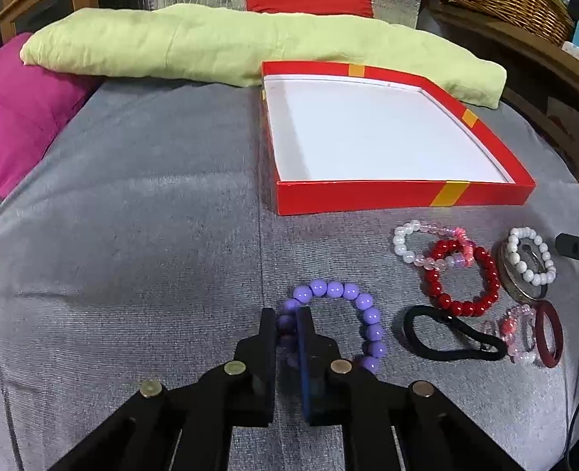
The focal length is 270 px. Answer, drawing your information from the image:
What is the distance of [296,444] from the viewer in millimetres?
96

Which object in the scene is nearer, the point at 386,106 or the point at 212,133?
the point at 212,133

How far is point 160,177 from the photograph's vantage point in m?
0.204

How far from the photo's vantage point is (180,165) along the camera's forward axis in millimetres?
215

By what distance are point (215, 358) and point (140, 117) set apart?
0.973 ft

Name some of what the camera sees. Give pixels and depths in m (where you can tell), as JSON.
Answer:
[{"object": "green cushion", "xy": [239, 48], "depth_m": 0.292}, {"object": "black hair tie", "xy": [448, 336]}, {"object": "red bead bracelet", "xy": [461, 279]}, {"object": "dark red bangle", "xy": [550, 334]}, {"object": "shallow red box", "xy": [391, 199], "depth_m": 0.179}, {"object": "purple bead bracelet", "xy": [352, 297]}]

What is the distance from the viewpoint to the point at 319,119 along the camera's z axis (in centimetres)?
26.0

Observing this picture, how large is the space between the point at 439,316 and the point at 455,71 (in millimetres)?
452

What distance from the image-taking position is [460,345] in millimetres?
123

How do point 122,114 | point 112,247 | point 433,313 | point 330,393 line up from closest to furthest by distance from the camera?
point 330,393
point 433,313
point 112,247
point 122,114

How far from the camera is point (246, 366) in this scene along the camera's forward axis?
78 mm

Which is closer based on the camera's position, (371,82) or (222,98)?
(222,98)

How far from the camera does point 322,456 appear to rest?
0.092 m

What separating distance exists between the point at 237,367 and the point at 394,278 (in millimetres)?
110

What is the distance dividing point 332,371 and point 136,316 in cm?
11.4

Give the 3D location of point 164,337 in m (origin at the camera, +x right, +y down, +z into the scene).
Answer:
(-0.066, 0.054, 0.124)

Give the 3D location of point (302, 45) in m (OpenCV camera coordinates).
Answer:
(0.021, -0.274, 0.315)

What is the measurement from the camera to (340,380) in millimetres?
72
